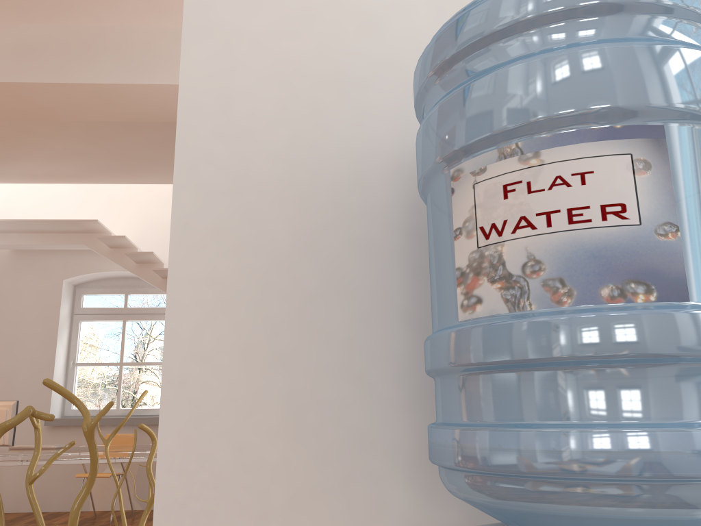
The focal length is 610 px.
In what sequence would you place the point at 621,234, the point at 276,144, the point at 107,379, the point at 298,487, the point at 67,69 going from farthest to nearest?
the point at 107,379, the point at 67,69, the point at 276,144, the point at 298,487, the point at 621,234

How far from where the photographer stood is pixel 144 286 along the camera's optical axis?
7.71 metres

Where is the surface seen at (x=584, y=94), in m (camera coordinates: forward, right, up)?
(0.57, 0.22, 0.16)

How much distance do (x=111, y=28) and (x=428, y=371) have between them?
3.81 meters

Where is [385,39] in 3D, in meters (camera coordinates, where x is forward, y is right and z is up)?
(1.06, 0.06, 0.39)

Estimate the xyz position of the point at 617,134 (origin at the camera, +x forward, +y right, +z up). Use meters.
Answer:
(0.56, 0.25, 0.12)

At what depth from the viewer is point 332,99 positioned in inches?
40.5

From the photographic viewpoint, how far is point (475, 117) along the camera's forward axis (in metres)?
0.62

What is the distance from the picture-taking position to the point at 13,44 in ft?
12.2

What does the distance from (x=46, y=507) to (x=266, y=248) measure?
7.15 metres

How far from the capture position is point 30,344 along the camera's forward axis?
23.4 feet

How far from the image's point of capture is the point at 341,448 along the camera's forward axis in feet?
2.94

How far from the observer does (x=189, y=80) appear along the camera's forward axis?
3.36 ft

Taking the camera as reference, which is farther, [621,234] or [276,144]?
[276,144]

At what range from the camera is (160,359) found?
30.3 ft

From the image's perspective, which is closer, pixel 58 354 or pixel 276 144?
pixel 276 144

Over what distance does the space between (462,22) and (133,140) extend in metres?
5.20

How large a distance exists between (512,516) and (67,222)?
664 centimetres

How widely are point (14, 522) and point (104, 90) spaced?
4739 millimetres

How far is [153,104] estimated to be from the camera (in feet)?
12.9

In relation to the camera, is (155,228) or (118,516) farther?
(155,228)

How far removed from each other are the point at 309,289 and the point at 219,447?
10.6 inches

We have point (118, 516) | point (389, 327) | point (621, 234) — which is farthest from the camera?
point (118, 516)
